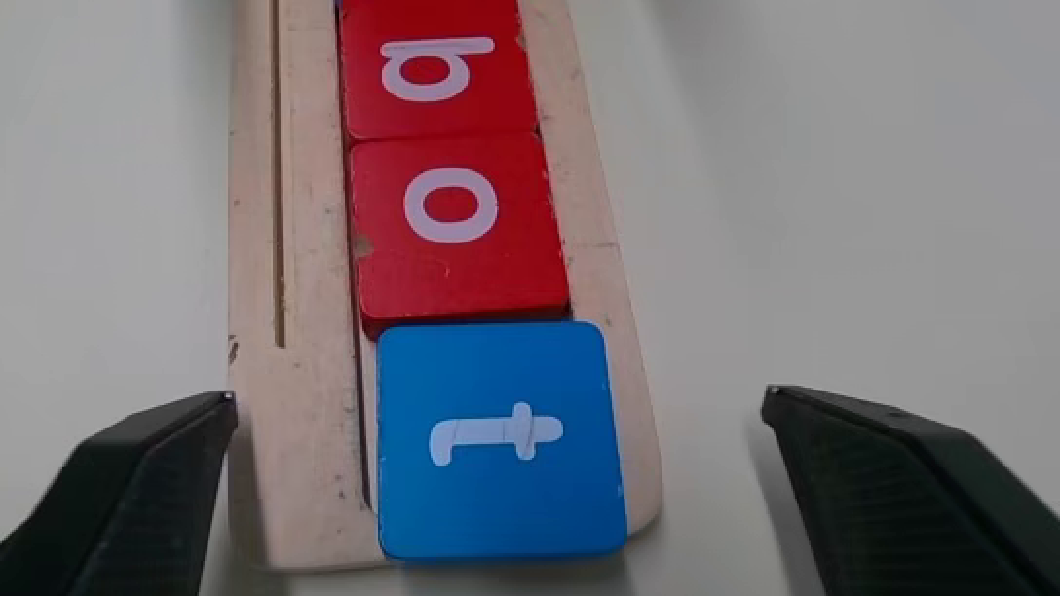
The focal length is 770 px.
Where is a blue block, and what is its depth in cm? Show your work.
Location: (499, 445)
Edge pixels: (378, 445), (614, 438)
Apparent span = √((614 − 378)² + (445 − 438)²) = 236 px
Physical span ≈ 3.2 cm
Depth = focal length × physical span ÷ apparent span = 770 × 3.2 ÷ 236 = 10.4 cm
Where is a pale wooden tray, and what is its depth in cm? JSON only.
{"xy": [301, 351], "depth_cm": 11.8}
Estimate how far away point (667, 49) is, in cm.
15.0
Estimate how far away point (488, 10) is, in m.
0.14
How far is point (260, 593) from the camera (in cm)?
11.2
